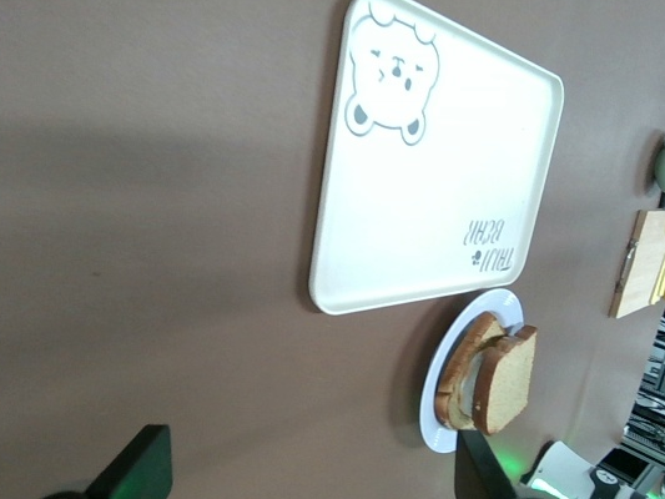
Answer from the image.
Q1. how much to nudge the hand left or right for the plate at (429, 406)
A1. 4.2 in right

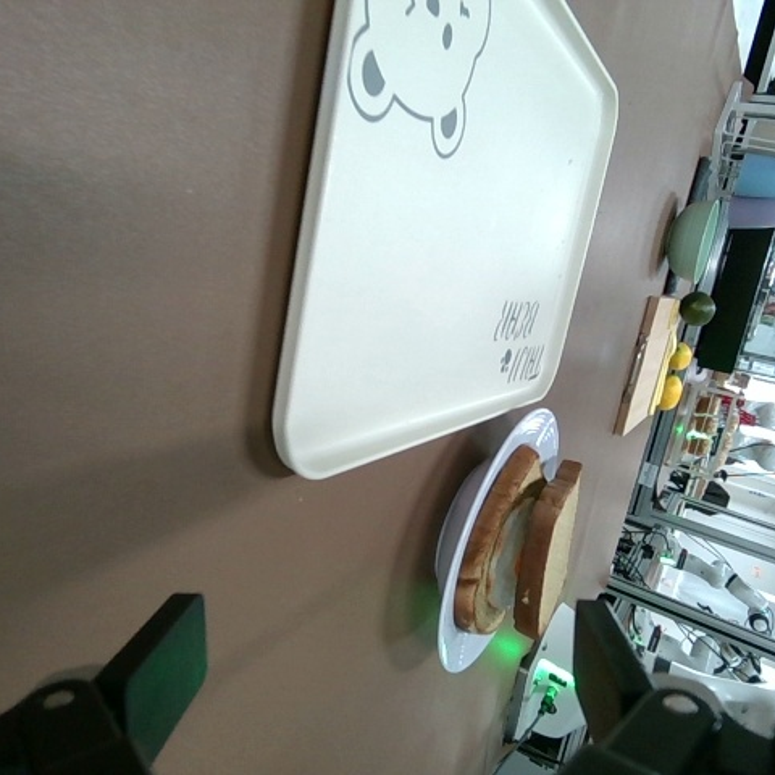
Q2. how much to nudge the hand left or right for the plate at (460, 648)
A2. 1.3 in right

